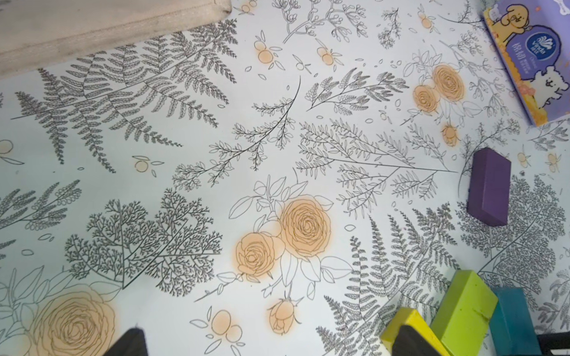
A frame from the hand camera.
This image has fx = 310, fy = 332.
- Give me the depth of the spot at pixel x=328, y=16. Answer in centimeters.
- Around 28.1 centimeters.
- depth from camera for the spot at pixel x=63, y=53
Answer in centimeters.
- Around 18.3 centimeters.
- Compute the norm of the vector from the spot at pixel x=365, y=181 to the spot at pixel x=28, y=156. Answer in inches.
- Around 8.9 inches.
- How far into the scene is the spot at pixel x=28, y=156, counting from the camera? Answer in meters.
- Around 0.166 meters.
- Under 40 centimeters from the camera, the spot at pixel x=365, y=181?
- Yes.
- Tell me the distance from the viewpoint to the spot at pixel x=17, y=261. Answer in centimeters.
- Around 15.4 centimeters.
